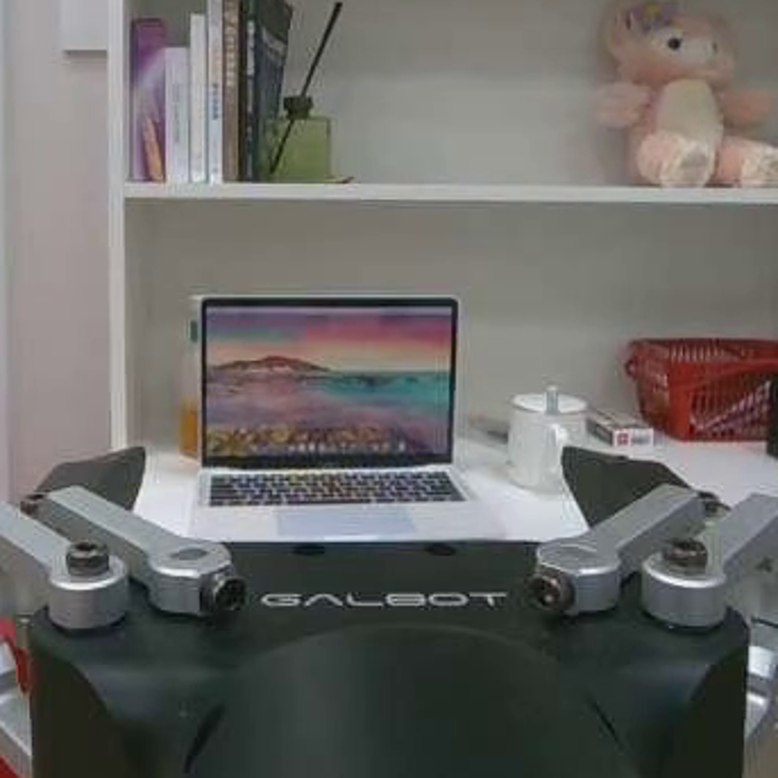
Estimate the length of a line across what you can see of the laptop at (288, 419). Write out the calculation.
Physical size ~ 29.6 cm
Edges: (200, 419), (452, 419)
Size in the image = 452 - 200 = 252 px
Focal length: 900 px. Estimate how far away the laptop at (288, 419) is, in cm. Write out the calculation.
Depth = focal length * physical size / size in the image = 900 * 29.6 / 252 = 105.7 cm
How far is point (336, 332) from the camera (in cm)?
103.4
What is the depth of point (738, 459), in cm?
113.6
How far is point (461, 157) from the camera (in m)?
1.327
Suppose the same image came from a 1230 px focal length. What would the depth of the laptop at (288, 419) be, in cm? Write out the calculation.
Depth = focal length * physical size / size in the image = 1230 * 29.6 / 252 = 144.5 cm
